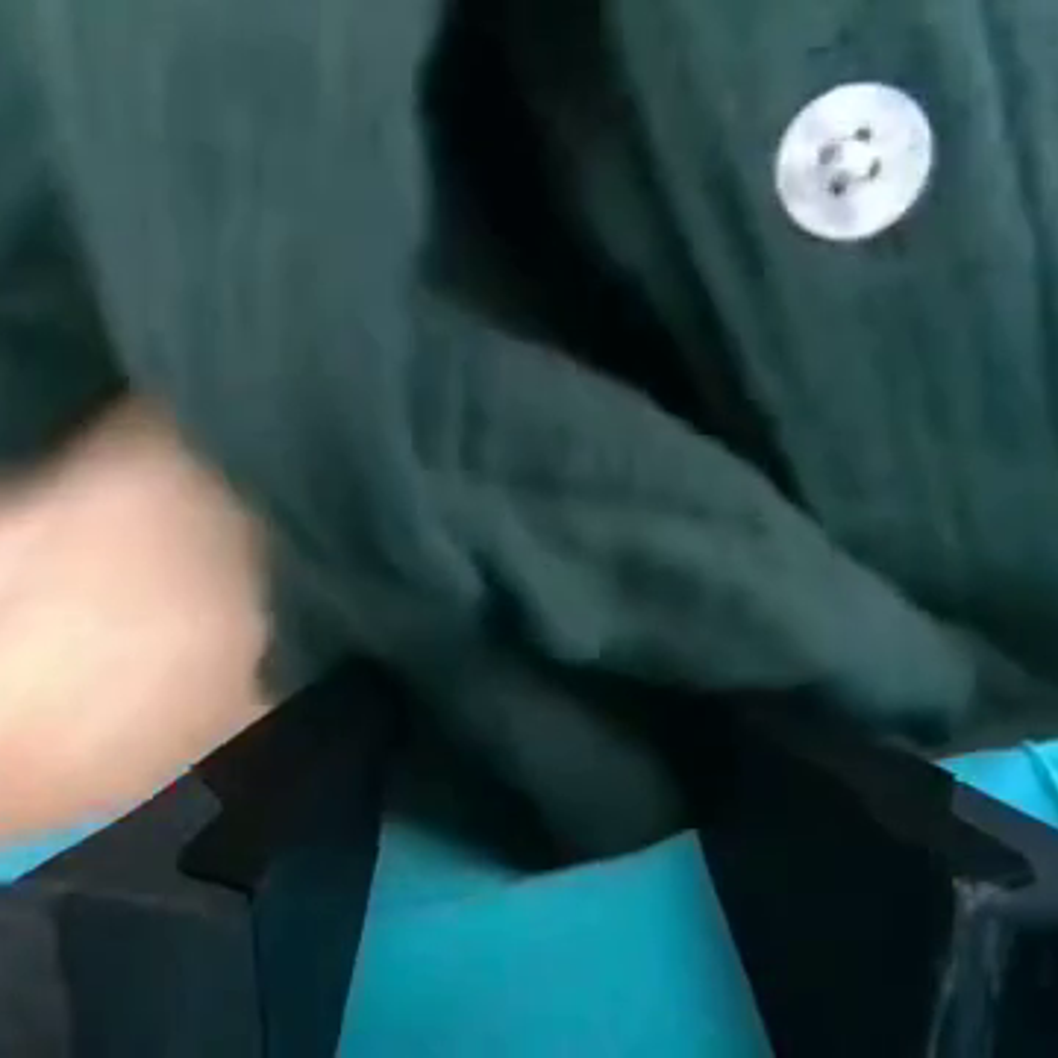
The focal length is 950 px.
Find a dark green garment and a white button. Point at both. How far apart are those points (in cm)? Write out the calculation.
Dark green garment: pixel (918, 471), depth ≈ 8.5 cm
White button: pixel (859, 136), depth ≈ 7.4 cm
Difference in the image plane ≈ 2.7 cm
Depth difference = 8.5 − 7.4 = 1.1 cm
Straight-line distance = √(difference in the image plane² + depth difference²) = √(2.7² + 1.1²) = 2.9 cm
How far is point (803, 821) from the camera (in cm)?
7.4
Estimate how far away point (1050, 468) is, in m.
0.09
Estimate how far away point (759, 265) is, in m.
0.08
